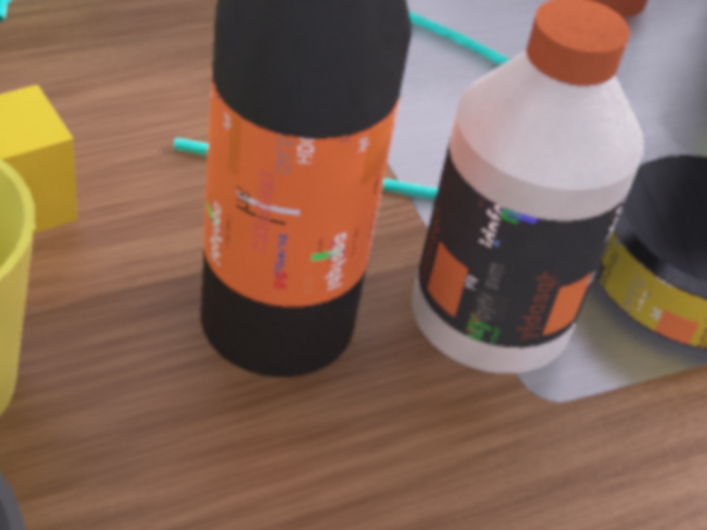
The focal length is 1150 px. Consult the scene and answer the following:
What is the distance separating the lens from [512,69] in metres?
0.377

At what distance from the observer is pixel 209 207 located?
1.271ft

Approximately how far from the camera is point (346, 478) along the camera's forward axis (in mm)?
397

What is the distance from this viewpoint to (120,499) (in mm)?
380

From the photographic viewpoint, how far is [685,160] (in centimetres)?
48.5

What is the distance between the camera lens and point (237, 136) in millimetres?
350

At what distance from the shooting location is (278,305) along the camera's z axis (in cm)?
39.5
